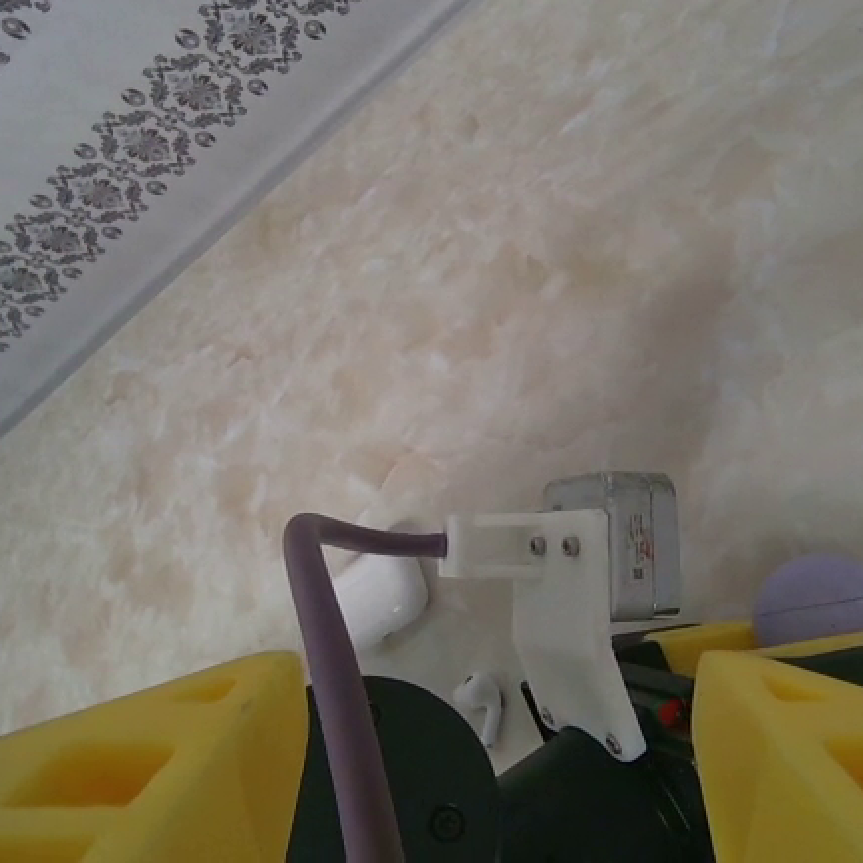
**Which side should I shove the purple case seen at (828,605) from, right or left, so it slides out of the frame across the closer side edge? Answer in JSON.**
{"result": "left"}

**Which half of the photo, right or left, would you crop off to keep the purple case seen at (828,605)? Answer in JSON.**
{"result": "left"}

